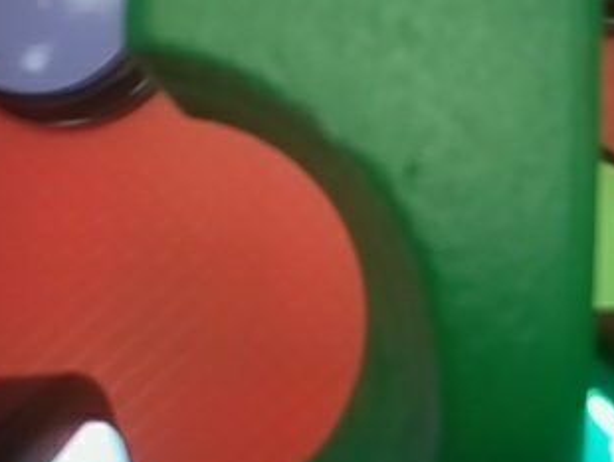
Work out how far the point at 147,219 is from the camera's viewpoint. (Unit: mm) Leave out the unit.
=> 223
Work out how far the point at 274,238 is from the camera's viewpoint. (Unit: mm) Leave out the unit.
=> 223
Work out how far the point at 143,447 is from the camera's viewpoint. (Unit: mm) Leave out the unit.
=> 230
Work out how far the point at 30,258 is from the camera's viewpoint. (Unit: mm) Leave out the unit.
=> 225
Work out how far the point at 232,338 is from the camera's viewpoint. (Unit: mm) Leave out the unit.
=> 227
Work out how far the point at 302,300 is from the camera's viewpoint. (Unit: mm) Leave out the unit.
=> 225
